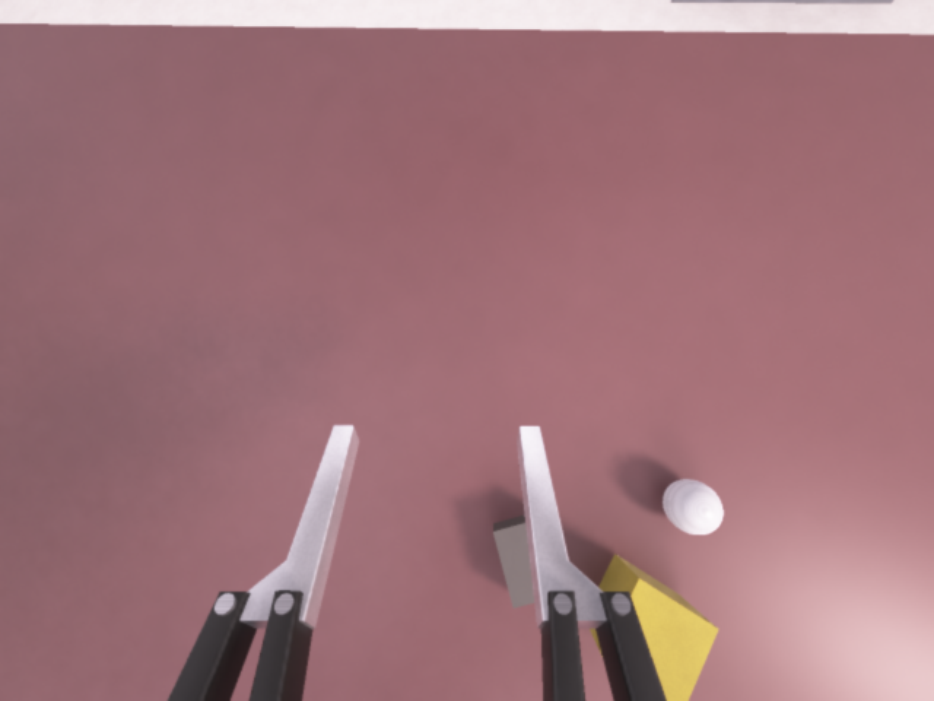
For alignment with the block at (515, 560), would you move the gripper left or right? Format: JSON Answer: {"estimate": "right"}
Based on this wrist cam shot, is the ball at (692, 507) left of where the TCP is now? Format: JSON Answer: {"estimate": false}
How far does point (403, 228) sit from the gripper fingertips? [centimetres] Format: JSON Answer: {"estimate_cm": 19.2}
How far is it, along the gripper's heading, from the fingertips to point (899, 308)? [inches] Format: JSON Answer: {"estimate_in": 4.3}
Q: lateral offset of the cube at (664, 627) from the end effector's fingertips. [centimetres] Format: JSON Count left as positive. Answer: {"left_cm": -10.5}
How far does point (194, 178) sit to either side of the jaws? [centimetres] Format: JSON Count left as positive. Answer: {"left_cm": 21.7}
